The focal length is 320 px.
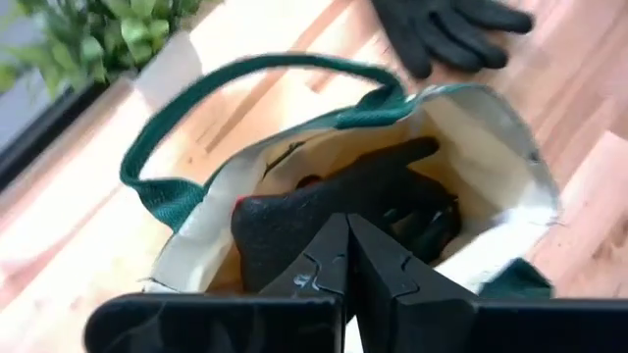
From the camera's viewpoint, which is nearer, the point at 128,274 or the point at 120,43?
the point at 120,43

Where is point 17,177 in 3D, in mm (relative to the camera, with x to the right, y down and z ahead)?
(-307, -2, 322)

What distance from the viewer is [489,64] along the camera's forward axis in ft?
0.954

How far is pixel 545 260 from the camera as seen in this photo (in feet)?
0.851

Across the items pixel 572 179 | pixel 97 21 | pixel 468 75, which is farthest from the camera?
pixel 468 75

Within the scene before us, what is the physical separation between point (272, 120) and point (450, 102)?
189 millimetres

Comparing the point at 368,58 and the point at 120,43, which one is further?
the point at 368,58

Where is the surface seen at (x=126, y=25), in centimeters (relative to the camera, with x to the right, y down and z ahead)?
(-12.7, -10.2, 20.9)

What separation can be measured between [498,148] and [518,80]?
0.185 meters

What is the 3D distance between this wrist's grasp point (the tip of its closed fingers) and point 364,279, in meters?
0.034

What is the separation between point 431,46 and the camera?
0.303m

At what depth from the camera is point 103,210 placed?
305 millimetres

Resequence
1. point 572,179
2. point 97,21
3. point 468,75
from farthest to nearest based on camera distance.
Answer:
point 468,75
point 572,179
point 97,21

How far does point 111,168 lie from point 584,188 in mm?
439

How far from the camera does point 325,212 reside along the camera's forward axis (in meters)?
0.158

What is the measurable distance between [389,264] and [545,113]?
0.305 metres

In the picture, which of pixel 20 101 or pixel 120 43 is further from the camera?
pixel 20 101

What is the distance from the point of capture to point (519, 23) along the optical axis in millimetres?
295

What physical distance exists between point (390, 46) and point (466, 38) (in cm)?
7.1

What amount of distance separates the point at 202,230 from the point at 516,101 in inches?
11.76

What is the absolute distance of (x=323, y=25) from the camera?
335 millimetres

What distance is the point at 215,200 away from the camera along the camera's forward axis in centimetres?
14.9

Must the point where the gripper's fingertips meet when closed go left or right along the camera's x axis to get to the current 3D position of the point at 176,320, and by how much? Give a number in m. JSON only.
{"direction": "left", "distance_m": 0.026}

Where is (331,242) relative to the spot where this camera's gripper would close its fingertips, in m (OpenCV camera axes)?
(-0.006, -0.003, -0.028)

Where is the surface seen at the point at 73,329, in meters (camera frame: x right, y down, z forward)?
(-0.216, 0.133, 0.278)

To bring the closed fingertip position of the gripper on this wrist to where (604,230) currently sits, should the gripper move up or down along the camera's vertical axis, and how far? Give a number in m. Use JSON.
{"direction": "down", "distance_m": 0.023}

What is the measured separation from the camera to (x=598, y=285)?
251 mm
